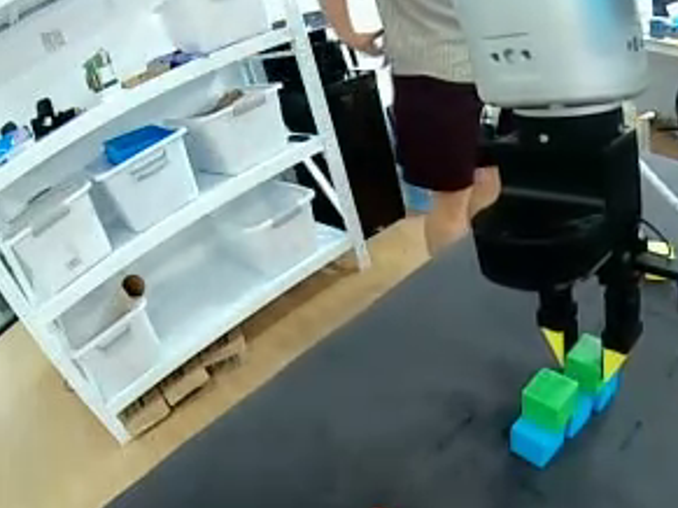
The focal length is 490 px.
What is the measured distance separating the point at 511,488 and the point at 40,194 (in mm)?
1694

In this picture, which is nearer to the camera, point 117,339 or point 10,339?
point 117,339

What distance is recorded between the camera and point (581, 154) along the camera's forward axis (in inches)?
8.98

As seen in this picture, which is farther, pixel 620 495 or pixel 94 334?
pixel 94 334

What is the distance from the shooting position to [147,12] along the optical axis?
161.0 centimetres

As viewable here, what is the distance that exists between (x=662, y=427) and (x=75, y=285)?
55.87 inches

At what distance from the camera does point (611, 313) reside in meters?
0.278

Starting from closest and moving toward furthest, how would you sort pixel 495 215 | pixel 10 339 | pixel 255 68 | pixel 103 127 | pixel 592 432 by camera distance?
pixel 495 215, pixel 592 432, pixel 103 127, pixel 255 68, pixel 10 339

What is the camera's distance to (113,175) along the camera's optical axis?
51.31 inches

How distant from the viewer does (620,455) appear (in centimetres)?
29.5

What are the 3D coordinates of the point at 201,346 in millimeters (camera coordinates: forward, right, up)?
(1597, -468, -294)

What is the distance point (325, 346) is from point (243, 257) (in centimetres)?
140.0

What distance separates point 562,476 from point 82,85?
1849 mm

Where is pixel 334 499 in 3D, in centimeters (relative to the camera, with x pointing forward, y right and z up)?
(33.5, -0.6, -18.3)

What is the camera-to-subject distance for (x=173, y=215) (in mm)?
1441

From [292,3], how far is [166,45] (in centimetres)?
54.2

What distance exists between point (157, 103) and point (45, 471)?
142.3 centimetres

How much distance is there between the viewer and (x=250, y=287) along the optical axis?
175.2cm

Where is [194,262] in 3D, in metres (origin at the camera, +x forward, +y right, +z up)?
(2.021, -0.608, -0.015)

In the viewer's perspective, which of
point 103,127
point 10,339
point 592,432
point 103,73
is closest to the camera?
point 592,432

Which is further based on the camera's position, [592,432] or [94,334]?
[94,334]

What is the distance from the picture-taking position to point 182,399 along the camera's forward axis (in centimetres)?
159.1

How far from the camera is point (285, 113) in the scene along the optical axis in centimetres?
190.6
